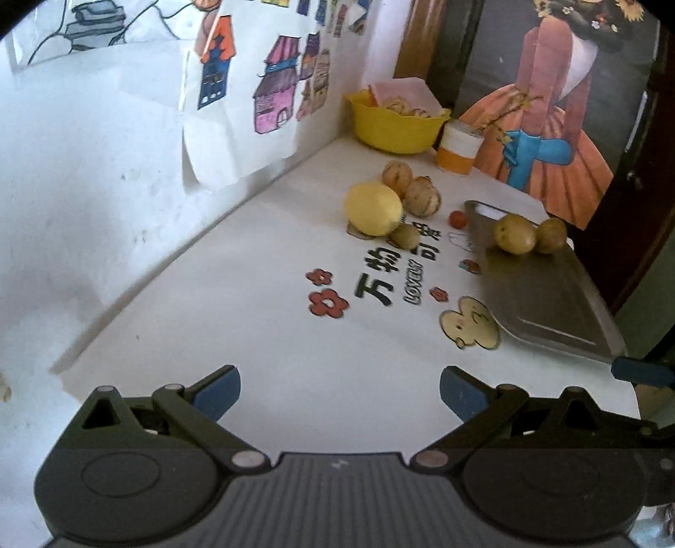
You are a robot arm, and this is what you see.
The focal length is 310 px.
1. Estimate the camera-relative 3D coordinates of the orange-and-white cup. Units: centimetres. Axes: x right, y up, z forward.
(23.1, 28.5, 51.7)
